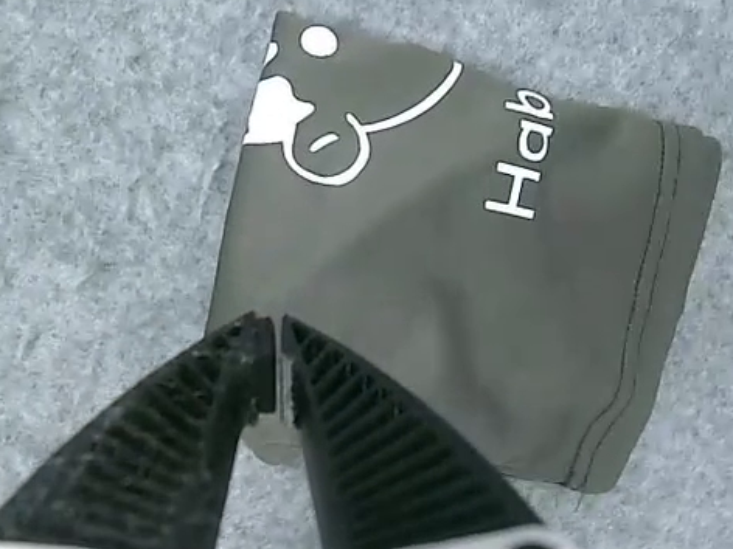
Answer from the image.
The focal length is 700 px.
<question>Assess if pixel (486, 396) is at a larger distance from the camera than pixel (154, 448). Answer yes or no.</question>
<answer>Yes.</answer>
<question>Need depth of pixel (25, 197) from the camera. No need to be exact.</question>
<answer>0.23m.</answer>
<question>Range to the folded dark olive shirt located at (452, 267)? No need to be exact.</question>
<answer>0.25m.</answer>
